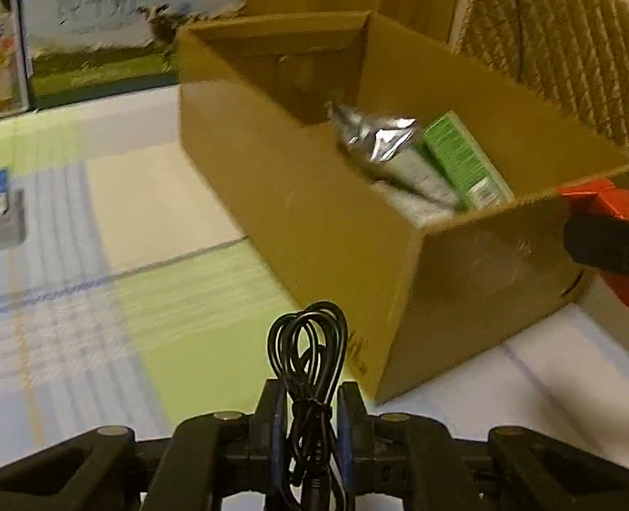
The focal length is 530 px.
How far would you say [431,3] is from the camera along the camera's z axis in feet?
3.09

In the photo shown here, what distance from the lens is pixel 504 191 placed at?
35.6cm

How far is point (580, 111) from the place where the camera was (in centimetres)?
73.7

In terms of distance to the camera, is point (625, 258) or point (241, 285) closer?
point (625, 258)

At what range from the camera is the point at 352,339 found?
30.4 cm

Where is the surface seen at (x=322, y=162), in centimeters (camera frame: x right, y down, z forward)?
(0.4, -4.9, 27.6)

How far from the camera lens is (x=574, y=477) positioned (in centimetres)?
7.8

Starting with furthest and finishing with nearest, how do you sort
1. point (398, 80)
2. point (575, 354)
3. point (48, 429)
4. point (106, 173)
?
point (398, 80) → point (106, 173) → point (575, 354) → point (48, 429)

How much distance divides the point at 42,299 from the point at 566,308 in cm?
39.6

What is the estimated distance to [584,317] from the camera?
38.0 cm

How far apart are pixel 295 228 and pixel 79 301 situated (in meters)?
0.16

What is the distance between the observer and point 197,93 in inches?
16.76

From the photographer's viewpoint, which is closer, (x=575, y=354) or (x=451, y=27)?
(x=575, y=354)

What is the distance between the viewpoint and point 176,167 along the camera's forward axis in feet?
1.59

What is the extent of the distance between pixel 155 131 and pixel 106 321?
10.60 inches

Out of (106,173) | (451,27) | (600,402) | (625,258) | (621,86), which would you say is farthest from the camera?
(451,27)

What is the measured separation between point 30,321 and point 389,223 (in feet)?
0.82

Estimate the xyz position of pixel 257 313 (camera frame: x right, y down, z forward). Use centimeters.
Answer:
(-3.9, 3.9, 35.7)

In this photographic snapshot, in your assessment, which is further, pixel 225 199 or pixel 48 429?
pixel 225 199

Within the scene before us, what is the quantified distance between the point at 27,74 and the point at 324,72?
0.34 m

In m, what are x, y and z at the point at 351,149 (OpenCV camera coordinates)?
(0.033, -0.095, 0.467)

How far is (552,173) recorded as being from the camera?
38.6 centimetres

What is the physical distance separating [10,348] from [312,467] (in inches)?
10.32
